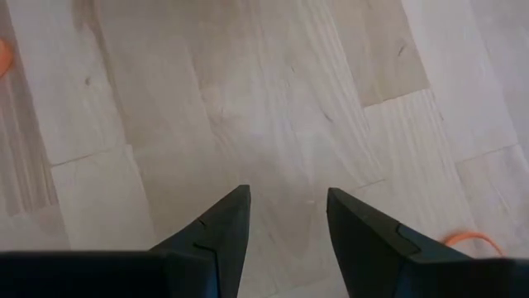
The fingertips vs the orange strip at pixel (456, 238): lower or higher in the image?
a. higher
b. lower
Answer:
a. higher
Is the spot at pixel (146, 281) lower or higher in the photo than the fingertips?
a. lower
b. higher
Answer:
a. lower
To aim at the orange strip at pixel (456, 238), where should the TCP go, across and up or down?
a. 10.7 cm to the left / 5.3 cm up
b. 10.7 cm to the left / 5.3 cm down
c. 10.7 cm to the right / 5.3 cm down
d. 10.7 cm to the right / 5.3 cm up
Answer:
c. 10.7 cm to the right / 5.3 cm down
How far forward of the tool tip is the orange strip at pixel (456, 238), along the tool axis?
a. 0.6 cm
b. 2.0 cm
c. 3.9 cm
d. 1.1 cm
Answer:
c. 3.9 cm
